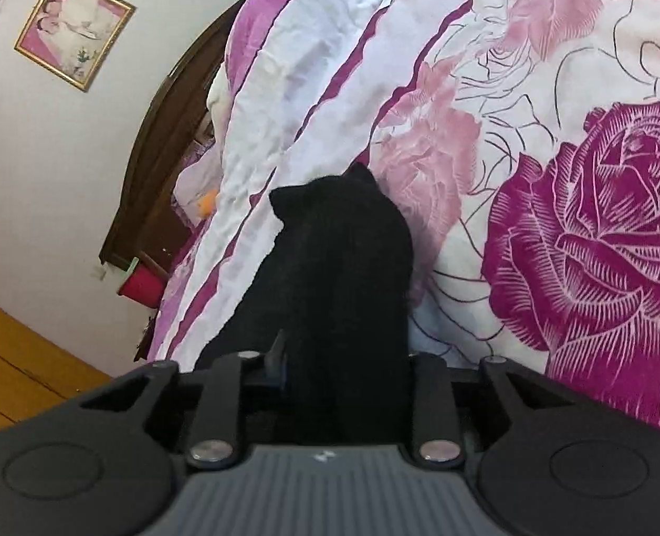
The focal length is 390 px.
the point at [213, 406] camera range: 2.8 in
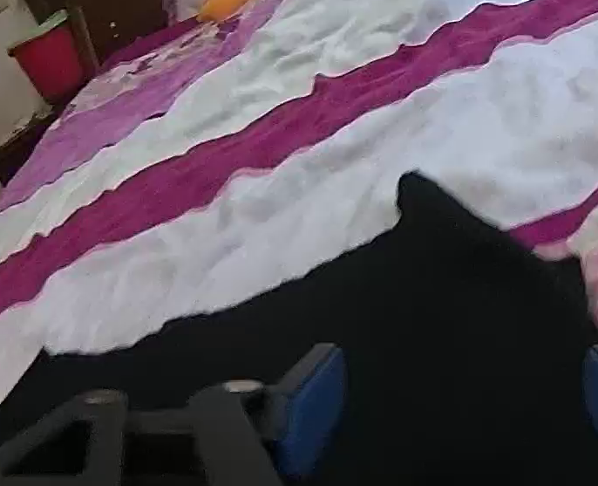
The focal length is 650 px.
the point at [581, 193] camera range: 11.0 in
